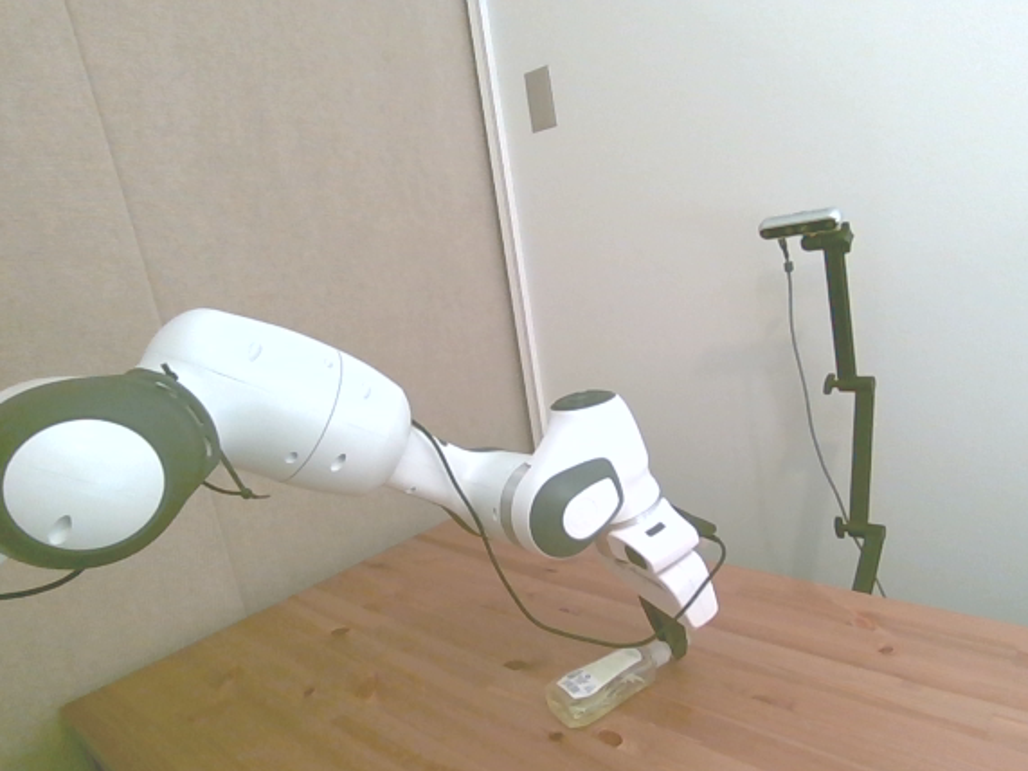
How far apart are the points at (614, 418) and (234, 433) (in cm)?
35.1
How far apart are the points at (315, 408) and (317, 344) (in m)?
0.052
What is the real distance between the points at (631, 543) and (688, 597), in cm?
7.8
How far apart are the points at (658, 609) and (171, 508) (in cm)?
54.2
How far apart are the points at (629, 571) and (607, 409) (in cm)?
21.3
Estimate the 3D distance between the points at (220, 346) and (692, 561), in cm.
47.1
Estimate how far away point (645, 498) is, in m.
0.731
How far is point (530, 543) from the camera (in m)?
0.664
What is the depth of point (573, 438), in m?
0.681
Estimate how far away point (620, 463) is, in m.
0.704
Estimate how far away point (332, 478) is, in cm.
51.7
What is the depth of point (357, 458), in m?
0.514
